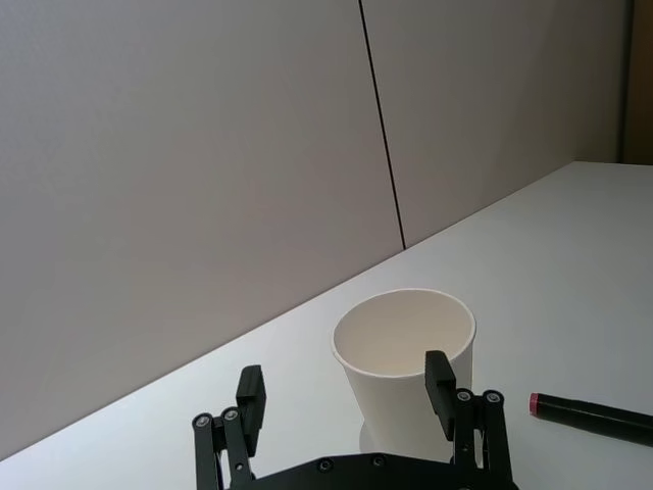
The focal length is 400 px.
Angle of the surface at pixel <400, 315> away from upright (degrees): 11
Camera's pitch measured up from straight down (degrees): 66
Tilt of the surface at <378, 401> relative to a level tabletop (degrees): 84
